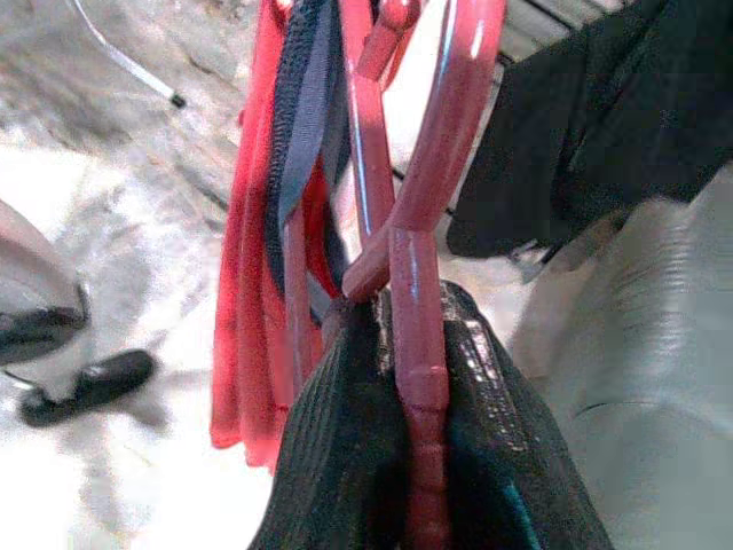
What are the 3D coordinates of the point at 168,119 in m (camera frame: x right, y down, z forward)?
(-0.434, -0.331, 1.006)

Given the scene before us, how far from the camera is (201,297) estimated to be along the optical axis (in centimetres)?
82.4

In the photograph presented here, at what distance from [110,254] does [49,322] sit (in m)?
0.446

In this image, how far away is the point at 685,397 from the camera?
51.9 cm

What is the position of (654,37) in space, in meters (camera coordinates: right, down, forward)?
(0.228, -0.184, 0.360)

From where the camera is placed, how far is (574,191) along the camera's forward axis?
461mm

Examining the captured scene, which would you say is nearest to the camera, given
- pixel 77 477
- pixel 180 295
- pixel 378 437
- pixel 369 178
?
pixel 378 437

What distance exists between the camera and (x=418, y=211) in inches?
2.52

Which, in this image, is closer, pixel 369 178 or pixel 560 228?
pixel 369 178

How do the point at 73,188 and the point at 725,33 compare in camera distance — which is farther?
the point at 73,188

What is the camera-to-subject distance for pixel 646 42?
1.190 ft

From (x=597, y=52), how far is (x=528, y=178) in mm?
121

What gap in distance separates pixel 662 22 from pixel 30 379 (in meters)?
0.790

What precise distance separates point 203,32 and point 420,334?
1352 mm

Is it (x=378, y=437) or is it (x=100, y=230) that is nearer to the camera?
(x=378, y=437)

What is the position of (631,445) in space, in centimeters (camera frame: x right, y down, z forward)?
(28.8, 19.0, 49.5)

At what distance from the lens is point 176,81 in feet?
3.500

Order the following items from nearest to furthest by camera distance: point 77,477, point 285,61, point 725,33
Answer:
point 285,61 < point 725,33 < point 77,477

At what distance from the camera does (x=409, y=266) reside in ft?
0.213

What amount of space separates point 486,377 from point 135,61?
1.244m

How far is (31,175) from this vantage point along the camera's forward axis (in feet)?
2.803

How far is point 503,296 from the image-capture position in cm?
101.7

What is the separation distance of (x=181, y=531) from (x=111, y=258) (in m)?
0.469
